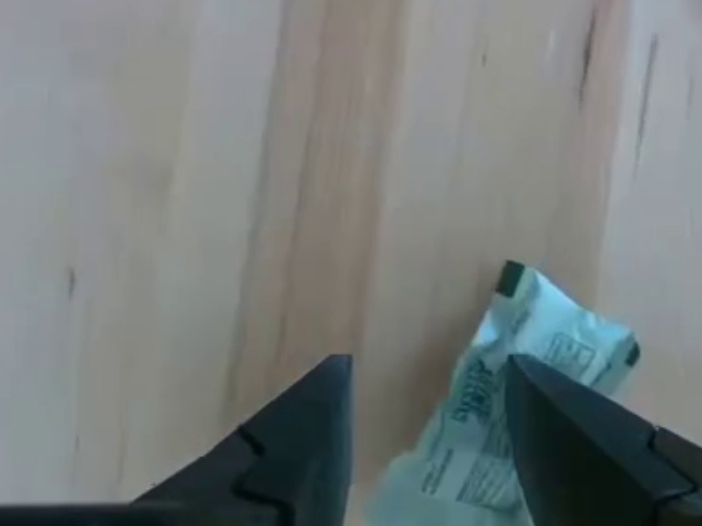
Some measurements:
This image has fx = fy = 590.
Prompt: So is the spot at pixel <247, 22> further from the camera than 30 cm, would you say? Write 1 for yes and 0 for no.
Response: 0

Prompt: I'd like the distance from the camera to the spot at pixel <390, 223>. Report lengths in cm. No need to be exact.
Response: 12

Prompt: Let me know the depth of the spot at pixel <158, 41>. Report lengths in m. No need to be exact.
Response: 0.13

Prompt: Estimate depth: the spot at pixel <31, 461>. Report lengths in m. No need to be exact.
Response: 0.12

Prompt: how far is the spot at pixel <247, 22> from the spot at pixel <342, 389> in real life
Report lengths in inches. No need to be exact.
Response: 3

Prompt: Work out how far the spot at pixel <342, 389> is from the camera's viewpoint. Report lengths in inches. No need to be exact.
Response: 4

